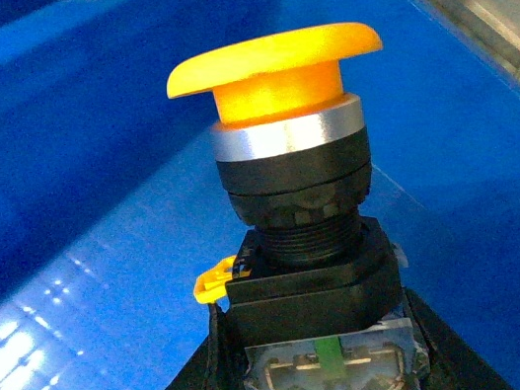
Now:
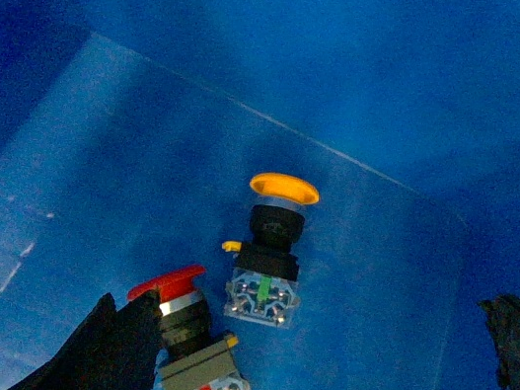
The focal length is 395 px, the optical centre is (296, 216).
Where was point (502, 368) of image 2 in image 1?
on the gripper
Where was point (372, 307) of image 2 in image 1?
hidden
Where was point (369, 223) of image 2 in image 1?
[396, 216]
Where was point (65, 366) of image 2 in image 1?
on the gripper
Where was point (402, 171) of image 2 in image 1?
[421, 191]
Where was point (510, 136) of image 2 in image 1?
[483, 175]
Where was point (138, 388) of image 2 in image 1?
on the gripper
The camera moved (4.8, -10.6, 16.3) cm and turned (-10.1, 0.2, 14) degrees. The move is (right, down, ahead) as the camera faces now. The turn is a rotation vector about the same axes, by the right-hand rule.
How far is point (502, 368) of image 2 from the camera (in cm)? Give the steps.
Same point in image 1: it moves with the camera, so can't triangulate
Depth ≈ 9.8 cm
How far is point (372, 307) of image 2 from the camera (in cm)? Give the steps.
Same point in image 1: hidden, so can't triangulate
Depth ≈ 24.3 cm
